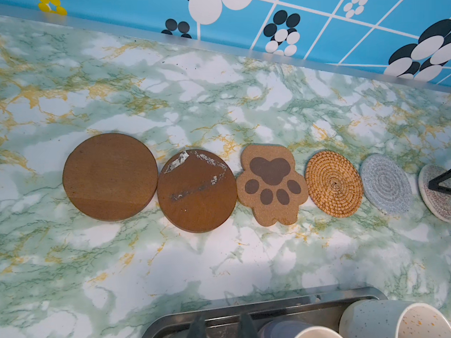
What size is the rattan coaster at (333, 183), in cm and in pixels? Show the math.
Actual span ≈ 10.8 cm
Edge pixels: (326, 150), (342, 217)
Span in pixels = √((342 - 326)² + (217 - 150)²) = 69 px
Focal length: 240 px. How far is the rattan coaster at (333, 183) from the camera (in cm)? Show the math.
Distance = focal length · actual span / span in pixels = 240 · 10.8 / 69 = 37.6 cm
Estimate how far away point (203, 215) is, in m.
0.318
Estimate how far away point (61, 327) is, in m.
0.253
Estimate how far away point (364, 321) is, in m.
0.286
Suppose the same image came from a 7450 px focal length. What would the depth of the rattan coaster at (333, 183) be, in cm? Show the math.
Distance = focal length · actual span / span in pixels = 7450 · 10.8 / 69 = 1166.1 cm
